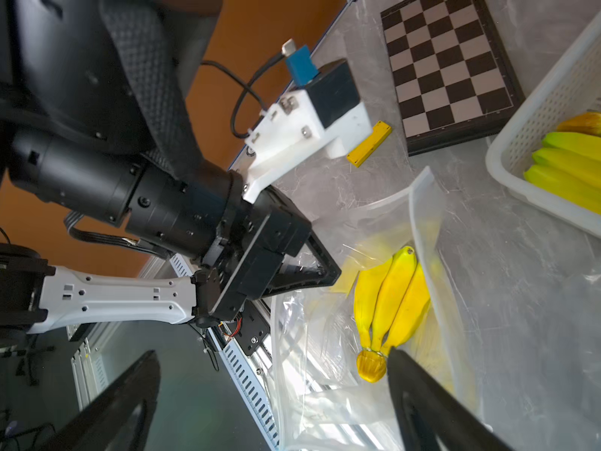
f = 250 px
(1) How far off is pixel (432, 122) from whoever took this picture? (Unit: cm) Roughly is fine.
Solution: 45 cm.
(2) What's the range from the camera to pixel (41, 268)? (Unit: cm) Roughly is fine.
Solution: 26 cm.
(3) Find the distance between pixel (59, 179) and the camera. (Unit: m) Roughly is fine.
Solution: 0.10 m.
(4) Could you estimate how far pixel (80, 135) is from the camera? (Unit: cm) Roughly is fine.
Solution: 9 cm.
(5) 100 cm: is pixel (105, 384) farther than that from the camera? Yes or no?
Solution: No.
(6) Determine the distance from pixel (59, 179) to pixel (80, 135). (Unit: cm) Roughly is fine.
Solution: 4 cm.
